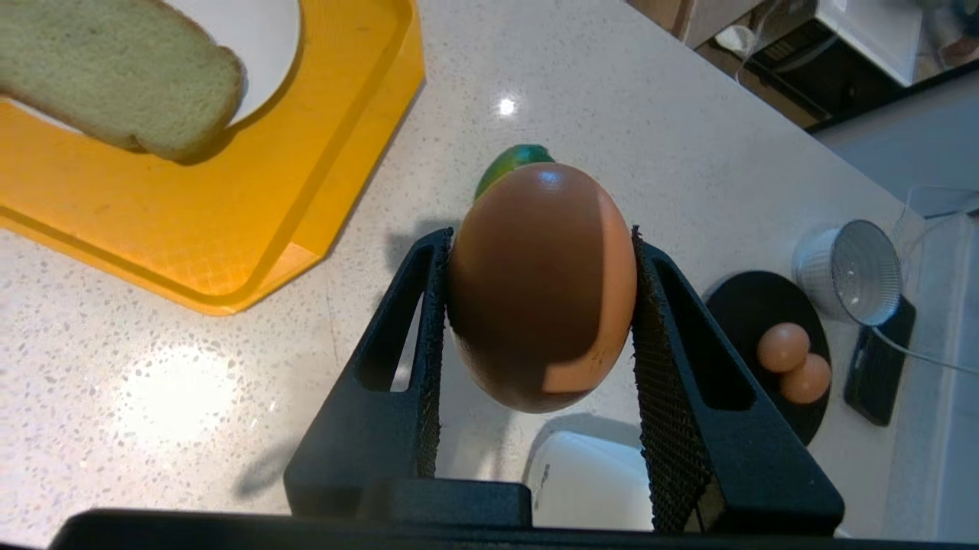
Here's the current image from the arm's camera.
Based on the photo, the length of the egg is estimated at 5.6 centimetres.
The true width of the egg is 3.9 centimetres.
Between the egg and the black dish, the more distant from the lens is the black dish.
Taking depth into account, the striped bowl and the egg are 60.3 centimetres apart.
